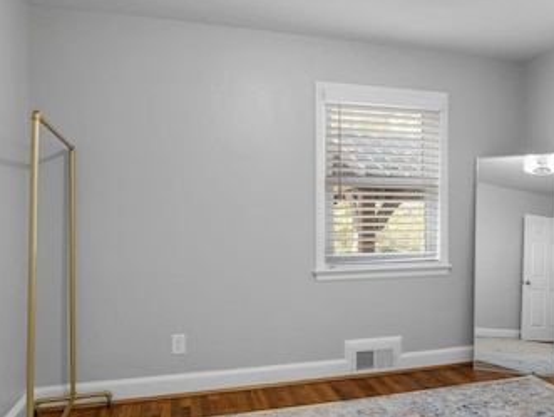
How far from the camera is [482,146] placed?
4133mm

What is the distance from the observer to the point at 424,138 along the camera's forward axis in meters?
4.05

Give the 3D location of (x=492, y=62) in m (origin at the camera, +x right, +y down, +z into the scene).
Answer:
(1.85, -1.25, 4.17)

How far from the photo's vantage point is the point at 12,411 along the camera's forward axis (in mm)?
3159

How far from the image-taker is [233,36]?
12.2 feet

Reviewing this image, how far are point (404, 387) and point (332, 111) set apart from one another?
2086mm

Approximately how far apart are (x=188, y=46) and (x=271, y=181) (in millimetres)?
1087

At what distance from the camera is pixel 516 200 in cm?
389

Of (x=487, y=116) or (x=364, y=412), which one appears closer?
(x=364, y=412)

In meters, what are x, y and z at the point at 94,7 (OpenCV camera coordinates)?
(-1.13, -1.28, 3.50)

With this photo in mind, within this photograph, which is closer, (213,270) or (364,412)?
(364,412)

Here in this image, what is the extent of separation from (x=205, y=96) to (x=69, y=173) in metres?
1.00

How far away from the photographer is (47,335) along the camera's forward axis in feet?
11.6

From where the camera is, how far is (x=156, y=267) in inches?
143

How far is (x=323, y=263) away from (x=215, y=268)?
0.78 m

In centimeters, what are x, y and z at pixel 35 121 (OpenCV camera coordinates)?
(-99, -37, 235)

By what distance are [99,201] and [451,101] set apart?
274cm

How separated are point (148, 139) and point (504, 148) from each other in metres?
2.86

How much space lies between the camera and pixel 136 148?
11.8ft

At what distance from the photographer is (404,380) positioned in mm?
3696

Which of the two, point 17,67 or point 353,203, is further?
point 353,203
